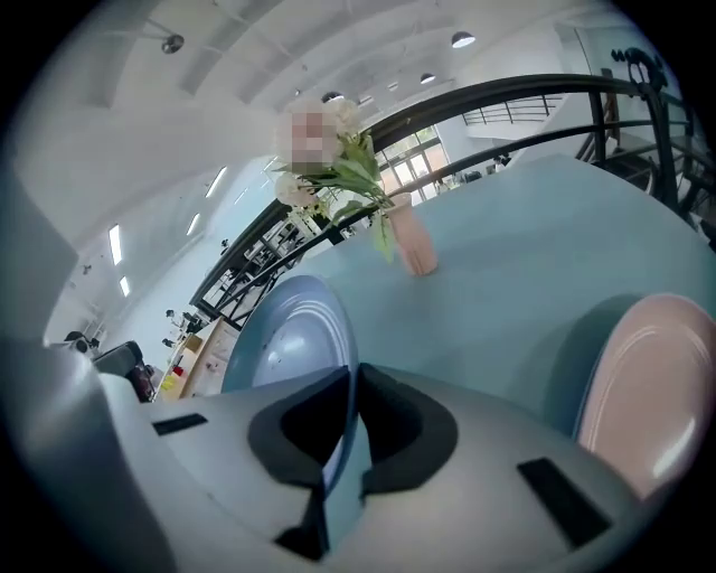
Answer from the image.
the point at (318, 175) z distance from camera	18.2 cm
depth of the point at (410, 360)	19.9 cm
farther of the point at (272, 218) and the point at (472, 144)	The point at (472, 144)
distance the point at (272, 218) to the point at (322, 228)	22.0 cm
Euclidean the point at (245, 369)–the point at (367, 169)	29.6 cm
3D distance between the point at (318, 175) and the point at (410, 360)	25.9 cm
the point at (367, 169) distance from viewpoint	19.2 cm
depth at the point at (322, 228)	67.1 cm
